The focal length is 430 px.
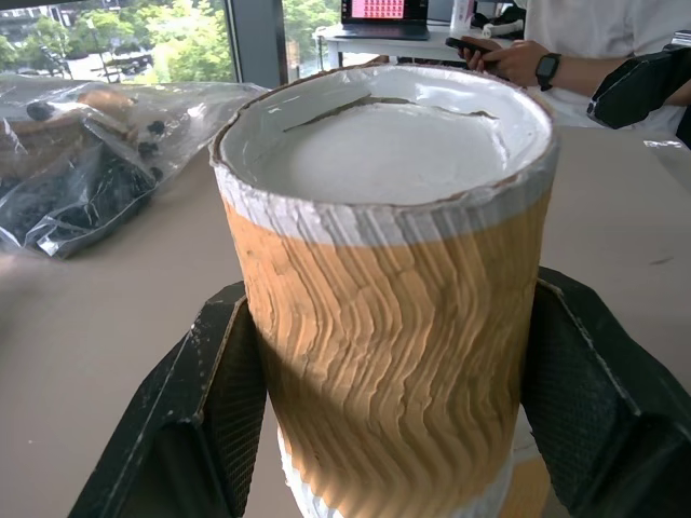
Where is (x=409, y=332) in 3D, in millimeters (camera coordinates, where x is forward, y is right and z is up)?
(61, 9, -10)

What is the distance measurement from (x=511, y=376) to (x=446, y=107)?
0.171 feet

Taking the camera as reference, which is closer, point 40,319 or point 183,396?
point 183,396

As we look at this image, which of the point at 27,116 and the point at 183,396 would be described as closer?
the point at 183,396

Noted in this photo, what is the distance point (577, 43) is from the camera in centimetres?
93.6

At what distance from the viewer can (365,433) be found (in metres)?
0.07

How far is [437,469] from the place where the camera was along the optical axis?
73 mm

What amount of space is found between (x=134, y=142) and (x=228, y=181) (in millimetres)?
402

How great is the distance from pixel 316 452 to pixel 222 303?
0.03m

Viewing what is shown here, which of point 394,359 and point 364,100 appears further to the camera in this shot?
point 364,100

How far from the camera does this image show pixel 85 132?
0.38 meters

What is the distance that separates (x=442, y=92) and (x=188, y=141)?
0.41 meters

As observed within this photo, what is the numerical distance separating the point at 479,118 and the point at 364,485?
0.07 m

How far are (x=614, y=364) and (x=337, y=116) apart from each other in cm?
6.5

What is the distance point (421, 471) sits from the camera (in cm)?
7.3

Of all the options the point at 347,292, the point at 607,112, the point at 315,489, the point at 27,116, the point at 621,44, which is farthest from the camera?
the point at 621,44

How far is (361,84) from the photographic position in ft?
0.29

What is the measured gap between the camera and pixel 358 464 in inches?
2.93

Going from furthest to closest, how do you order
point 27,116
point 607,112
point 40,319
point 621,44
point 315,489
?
point 621,44, point 27,116, point 40,319, point 607,112, point 315,489

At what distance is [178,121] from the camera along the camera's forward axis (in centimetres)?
45.4

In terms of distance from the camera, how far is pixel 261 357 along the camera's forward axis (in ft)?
0.26

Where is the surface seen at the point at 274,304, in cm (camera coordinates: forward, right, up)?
(6.7, -1.1, -0.7)

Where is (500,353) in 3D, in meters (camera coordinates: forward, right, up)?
(0.067, 0.025, -0.015)
